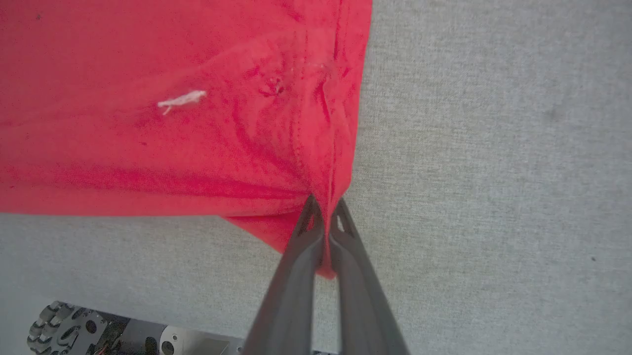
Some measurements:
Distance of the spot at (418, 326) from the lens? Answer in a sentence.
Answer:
The depth is 144 mm.
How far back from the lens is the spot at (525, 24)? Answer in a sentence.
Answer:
The depth is 129 mm.
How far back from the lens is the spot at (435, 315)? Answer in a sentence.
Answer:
It's about 142 mm away.
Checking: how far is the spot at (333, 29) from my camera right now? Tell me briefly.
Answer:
About 130 mm.
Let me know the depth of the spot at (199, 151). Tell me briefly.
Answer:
About 141 mm from the camera.
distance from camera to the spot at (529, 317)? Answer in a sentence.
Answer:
It's roughly 139 mm from the lens.
